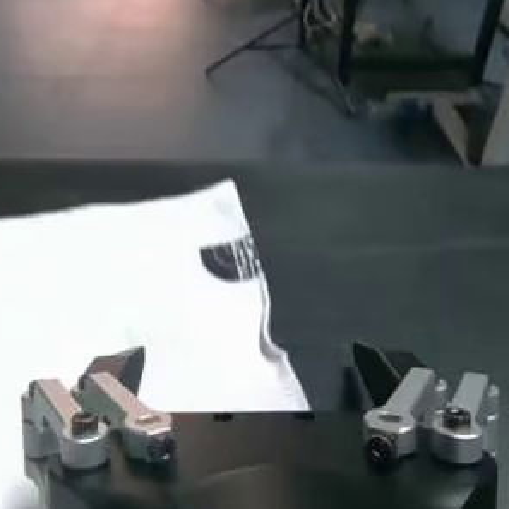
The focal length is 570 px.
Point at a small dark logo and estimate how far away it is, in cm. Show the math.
Location: (230, 261)
Opposite edges: (207, 268), (258, 255)
Size in pixels = √((258 - 207)² + (268 - 255)²) = 53 px
Real size ≈ 2.6 cm
Distance = focal length · real size / size in pixels = 570 · 2.6 / 53 = 28.0 cm
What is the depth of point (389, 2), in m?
2.757
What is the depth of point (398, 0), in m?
2.775
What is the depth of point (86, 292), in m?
0.254
